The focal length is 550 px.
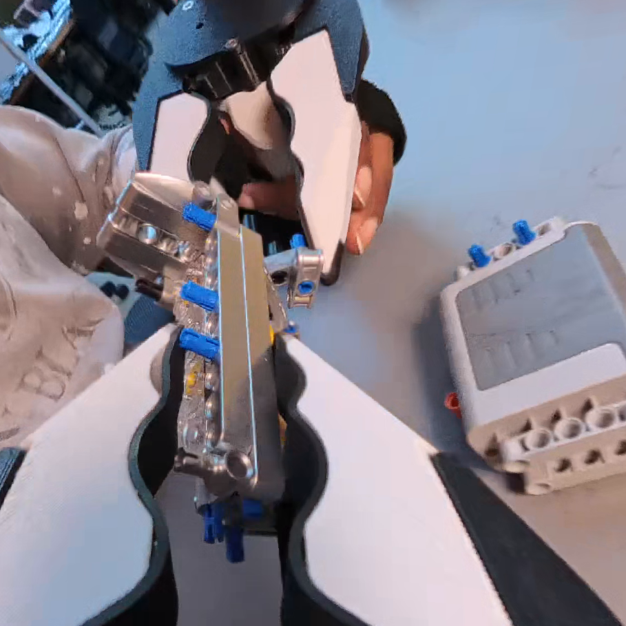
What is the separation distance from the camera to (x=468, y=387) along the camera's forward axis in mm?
184

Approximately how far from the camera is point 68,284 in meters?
0.37

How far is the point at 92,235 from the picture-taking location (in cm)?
45.7

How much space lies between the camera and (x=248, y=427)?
0.12 m

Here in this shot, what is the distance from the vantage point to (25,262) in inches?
14.26

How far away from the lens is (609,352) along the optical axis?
0.539ft

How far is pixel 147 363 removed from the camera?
0.374ft

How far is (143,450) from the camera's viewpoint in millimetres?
91
